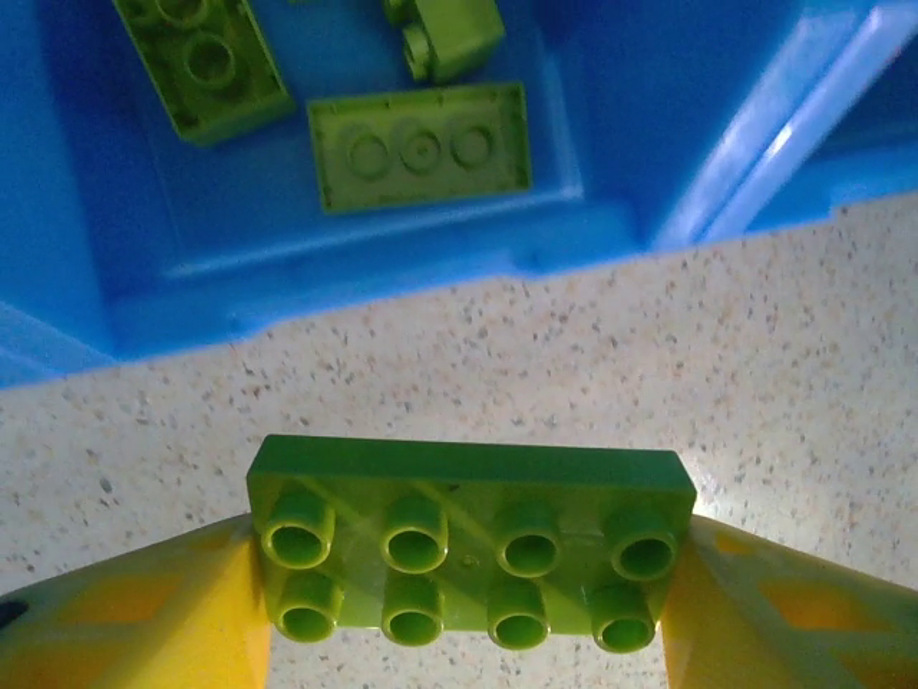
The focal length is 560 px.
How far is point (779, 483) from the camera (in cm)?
22.0
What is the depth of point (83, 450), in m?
0.19
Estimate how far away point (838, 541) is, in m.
0.23
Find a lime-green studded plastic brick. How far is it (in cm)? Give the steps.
Location: (518, 544)
Opposite edges: (260, 538), (678, 554)
Apparent size = √((678 − 260)² + (554 − 538)²) = 418 px
Actual size ≈ 5.8 cm
Depth = focal length × actual size / apparent size = 560 × 5.8 / 418 = 7.8 cm
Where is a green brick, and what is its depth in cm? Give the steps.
Location: (435, 144)
Opposite edges: (316, 157), (527, 136)
Apparent size = √((527 − 316)² + (157 − 136)²) = 212 px
Actual size ≈ 6.4 cm
Depth = focal length × actual size / apparent size = 560 × 6.4 / 212 = 16.9 cm
